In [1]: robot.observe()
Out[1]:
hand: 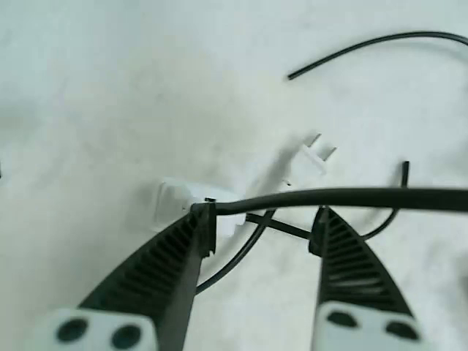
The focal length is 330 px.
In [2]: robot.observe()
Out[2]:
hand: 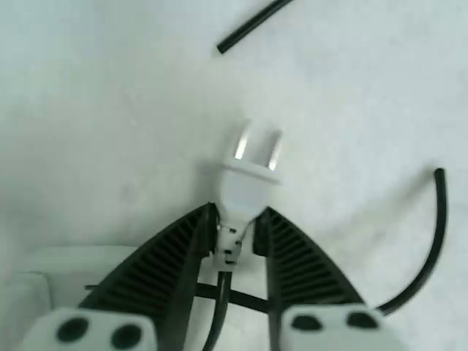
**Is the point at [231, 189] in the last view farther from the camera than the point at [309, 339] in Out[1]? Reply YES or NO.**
NO.

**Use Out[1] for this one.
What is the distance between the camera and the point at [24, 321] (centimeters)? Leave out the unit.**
20.2

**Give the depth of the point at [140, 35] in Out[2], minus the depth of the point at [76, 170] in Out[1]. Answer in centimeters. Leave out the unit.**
-8.6

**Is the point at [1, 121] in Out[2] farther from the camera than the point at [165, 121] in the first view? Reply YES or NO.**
NO.

